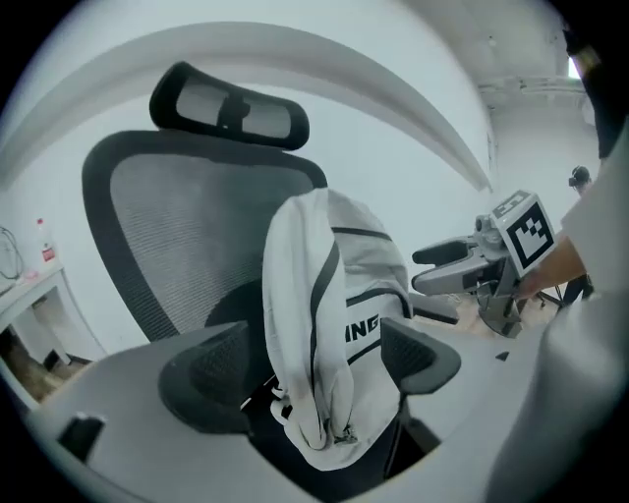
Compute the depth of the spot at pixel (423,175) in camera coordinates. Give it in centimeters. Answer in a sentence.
The spot at pixel (423,175) has a depth from the camera of 70.2 cm.
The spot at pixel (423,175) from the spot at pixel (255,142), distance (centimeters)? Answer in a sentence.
The direct distance between the spot at pixel (423,175) and the spot at pixel (255,142) works out to 90.1 cm.
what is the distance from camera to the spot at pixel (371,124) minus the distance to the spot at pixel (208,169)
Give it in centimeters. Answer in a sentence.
From the viewpoint, the spot at pixel (371,124) is farther than the spot at pixel (208,169) by approximately 30.3 cm.
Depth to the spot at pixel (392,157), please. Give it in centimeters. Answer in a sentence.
In this image, the depth of the spot at pixel (392,157) is roughly 60.0 cm.
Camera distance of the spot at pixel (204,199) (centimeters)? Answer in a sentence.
The distance from the camera to the spot at pixel (204,199) is 20.8 cm.
